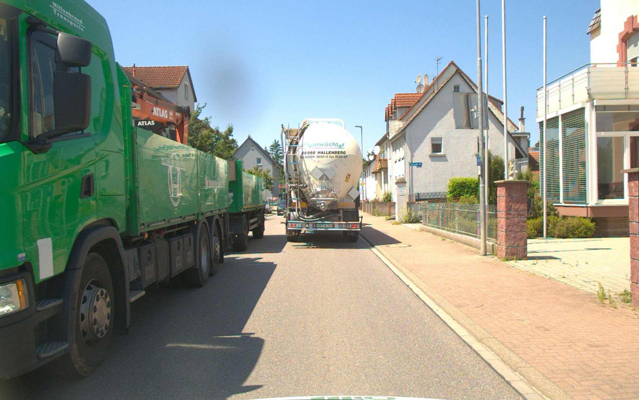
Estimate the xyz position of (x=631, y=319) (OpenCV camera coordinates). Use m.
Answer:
(3.60, 1.38, 6.32)

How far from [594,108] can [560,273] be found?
10.5 m

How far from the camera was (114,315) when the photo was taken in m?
5.15

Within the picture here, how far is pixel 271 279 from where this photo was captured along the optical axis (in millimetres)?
10052

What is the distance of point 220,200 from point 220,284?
1.91 m

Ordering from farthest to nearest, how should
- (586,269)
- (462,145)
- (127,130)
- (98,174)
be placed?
1. (462,145)
2. (586,269)
3. (127,130)
4. (98,174)

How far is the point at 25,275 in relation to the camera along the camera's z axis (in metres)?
3.90

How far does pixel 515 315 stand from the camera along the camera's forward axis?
683 centimetres

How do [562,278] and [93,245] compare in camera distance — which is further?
[562,278]

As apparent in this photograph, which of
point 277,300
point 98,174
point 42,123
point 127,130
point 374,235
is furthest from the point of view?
point 374,235

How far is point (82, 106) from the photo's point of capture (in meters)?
5.07

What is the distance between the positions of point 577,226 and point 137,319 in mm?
15860

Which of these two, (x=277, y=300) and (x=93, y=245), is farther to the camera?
(x=277, y=300)

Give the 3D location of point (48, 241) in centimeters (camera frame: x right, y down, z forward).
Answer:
(-205, 32, 398)

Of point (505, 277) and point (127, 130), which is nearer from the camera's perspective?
point (127, 130)

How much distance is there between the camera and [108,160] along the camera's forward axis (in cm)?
501

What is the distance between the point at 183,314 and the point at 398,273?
5147mm

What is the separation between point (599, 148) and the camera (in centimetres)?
2233

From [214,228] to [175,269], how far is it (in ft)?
9.53

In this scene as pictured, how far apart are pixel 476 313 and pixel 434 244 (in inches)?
367

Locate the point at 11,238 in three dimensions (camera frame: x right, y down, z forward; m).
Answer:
(-2.08, 0.26, 3.57)

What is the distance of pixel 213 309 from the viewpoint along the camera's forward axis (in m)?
7.38

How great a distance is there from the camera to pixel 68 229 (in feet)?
13.9
